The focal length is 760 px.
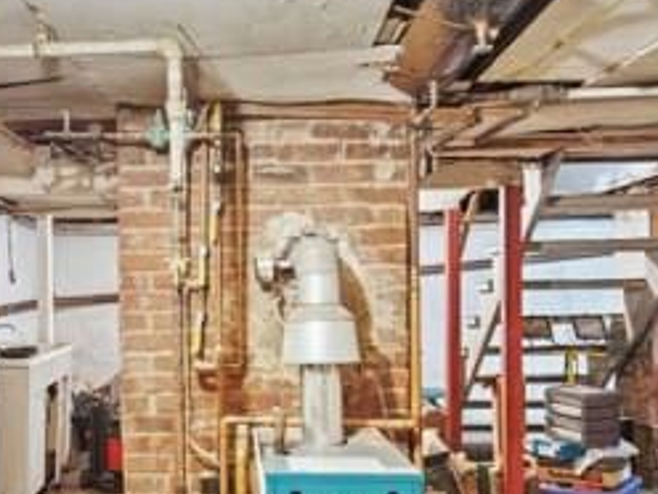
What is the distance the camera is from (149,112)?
110 inches

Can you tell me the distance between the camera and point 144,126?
110 inches

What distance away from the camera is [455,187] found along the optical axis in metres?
4.23

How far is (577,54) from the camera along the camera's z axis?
99.0 inches

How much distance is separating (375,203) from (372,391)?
0.70 m

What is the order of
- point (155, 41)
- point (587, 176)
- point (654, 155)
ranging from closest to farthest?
point (155, 41) → point (654, 155) → point (587, 176)

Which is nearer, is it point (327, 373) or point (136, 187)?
point (327, 373)

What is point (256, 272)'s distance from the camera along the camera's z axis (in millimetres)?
2759

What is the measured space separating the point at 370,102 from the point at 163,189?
82cm

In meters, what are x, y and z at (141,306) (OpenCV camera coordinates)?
(-0.70, 0.22, 2.75)

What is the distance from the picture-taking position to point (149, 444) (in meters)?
2.75

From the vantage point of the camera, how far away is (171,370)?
2765 millimetres

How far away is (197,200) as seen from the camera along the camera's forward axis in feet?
9.03

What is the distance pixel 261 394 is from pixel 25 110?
1434 mm

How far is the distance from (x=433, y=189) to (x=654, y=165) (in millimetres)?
1283

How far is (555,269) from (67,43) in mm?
4300

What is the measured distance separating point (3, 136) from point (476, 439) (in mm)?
3689

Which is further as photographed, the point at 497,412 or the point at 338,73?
the point at 497,412

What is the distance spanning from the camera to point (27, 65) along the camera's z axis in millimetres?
2300

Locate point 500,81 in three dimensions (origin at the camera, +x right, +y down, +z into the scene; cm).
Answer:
(57, -57, 280)

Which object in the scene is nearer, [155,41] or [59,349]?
[155,41]

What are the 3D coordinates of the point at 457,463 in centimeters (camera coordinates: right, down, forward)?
(68, 120, 432)

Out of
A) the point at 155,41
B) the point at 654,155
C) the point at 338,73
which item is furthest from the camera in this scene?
the point at 654,155
